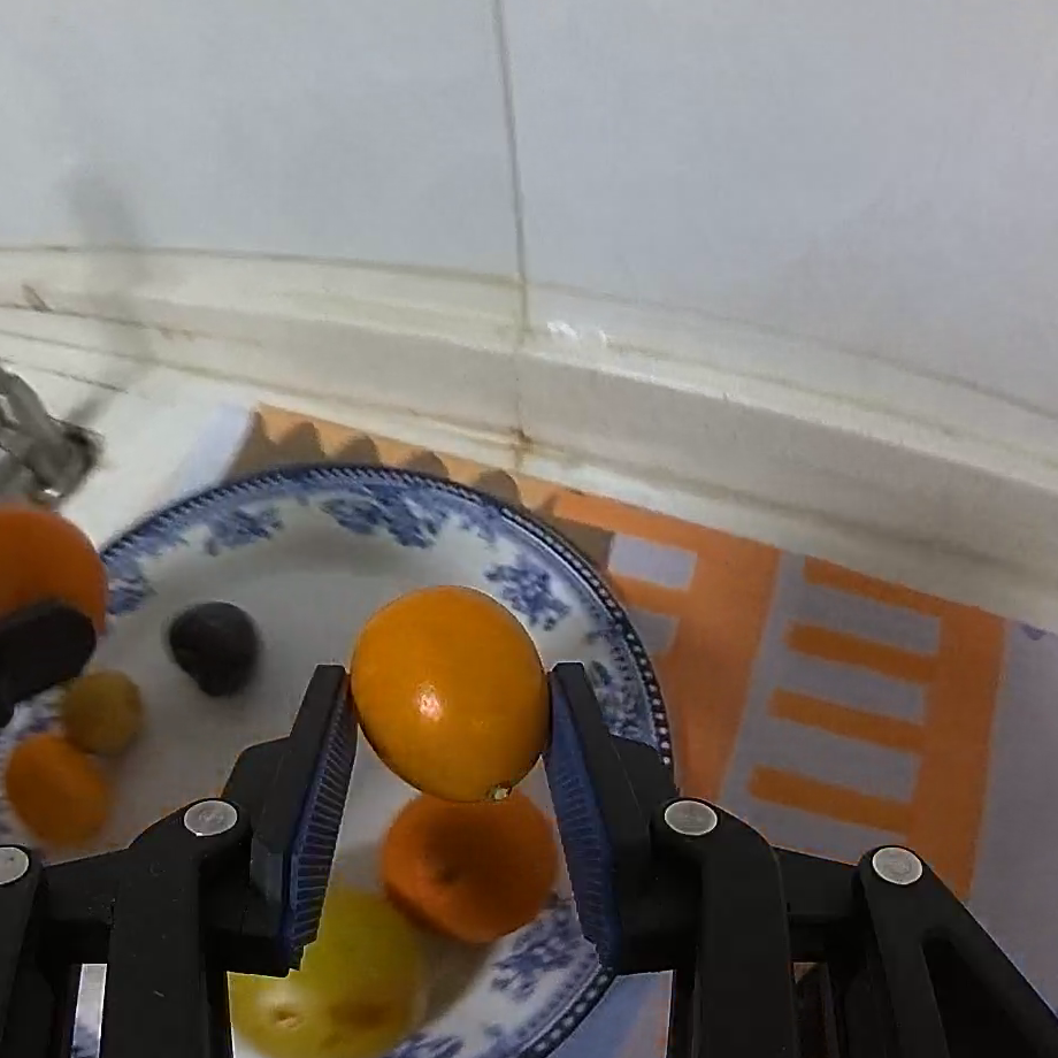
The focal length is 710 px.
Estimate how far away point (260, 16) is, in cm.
19.5
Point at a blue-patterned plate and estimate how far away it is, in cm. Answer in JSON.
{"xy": [312, 545], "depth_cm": 24.2}
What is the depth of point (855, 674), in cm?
18.7
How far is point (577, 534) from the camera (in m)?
0.234
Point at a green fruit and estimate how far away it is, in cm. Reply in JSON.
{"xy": [351, 1002], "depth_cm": 11.2}
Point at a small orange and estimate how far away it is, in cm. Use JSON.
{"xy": [446, 675], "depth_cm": 10.6}
